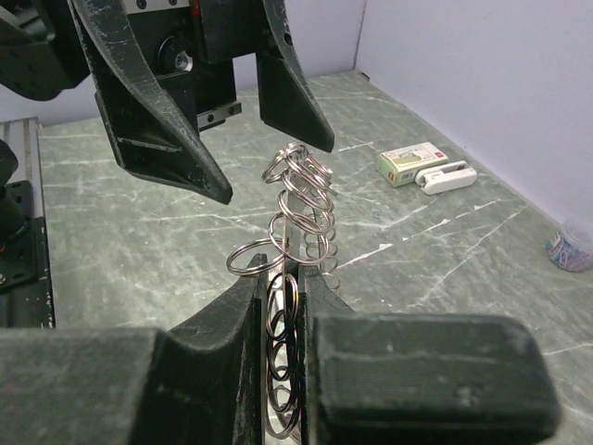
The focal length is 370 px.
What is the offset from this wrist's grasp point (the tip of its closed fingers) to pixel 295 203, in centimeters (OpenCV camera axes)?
(0.0, -2.3, -0.8)

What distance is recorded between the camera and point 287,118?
0.264 metres

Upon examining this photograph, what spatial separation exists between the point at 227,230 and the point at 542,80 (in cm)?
53.8

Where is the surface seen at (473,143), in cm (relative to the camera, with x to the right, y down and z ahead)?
(33.2, -15.0, 71.0)

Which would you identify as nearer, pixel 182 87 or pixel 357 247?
pixel 182 87

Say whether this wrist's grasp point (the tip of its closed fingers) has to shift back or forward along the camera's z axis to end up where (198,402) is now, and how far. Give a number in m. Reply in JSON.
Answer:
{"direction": "back", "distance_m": 0.097}

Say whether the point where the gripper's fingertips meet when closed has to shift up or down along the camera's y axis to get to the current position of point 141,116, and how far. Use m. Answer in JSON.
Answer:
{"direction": "up", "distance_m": 0.074}

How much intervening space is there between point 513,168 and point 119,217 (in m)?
0.663

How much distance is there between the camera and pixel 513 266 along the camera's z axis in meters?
0.518

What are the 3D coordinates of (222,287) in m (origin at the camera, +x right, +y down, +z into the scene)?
(-0.102, 0.085, 0.459)

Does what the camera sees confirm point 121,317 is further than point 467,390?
Yes

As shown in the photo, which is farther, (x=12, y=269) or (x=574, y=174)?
(x=574, y=174)

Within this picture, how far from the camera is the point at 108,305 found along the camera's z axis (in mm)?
430

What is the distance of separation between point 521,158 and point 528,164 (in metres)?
0.016

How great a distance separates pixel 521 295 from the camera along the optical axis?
0.483 metres

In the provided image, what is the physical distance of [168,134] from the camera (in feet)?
0.651

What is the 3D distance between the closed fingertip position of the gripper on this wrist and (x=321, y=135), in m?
0.126

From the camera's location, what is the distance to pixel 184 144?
19.6cm

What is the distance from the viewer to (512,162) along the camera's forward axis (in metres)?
0.649

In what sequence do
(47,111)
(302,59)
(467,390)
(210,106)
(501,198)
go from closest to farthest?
(467,390), (210,106), (501,198), (47,111), (302,59)

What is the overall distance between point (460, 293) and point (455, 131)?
1.289 feet

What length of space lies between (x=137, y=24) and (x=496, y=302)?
0.489 metres

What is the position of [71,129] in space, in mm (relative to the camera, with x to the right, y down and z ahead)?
(-428, -167, 667)

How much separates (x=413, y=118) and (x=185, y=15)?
65.2cm

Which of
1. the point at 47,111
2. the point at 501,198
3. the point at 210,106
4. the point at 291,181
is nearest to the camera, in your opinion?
the point at 291,181

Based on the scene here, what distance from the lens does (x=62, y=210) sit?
528 millimetres

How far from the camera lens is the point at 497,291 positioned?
48.6 centimetres
